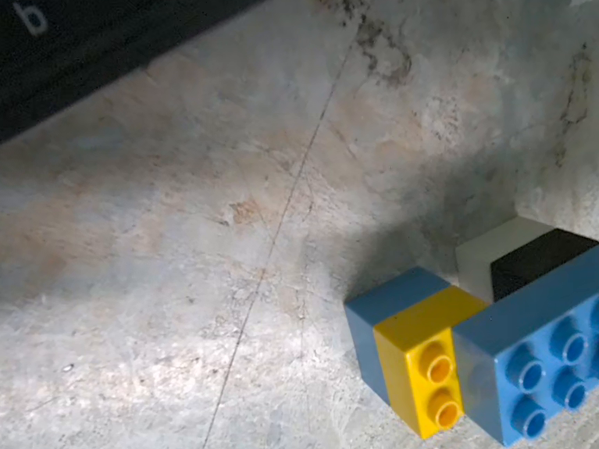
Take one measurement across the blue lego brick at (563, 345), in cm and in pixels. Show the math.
Actual size ≈ 3.6 cm
Endpoints: (528, 285), (590, 390)
Size in the image = √((590 − 528)² + (390 − 285)²) = 122 px
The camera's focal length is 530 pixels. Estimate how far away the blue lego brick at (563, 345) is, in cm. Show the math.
Depth = focal length × actual size / size in the image = 530 × 3.6 / 122 = 15.6 cm
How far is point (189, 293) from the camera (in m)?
0.15
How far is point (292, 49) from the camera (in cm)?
14.4
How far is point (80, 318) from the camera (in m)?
0.14
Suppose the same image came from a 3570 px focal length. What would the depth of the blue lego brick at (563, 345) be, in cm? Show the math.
Depth = focal length × actual size / size in the image = 3570 × 3.6 / 122 = 105.3 cm
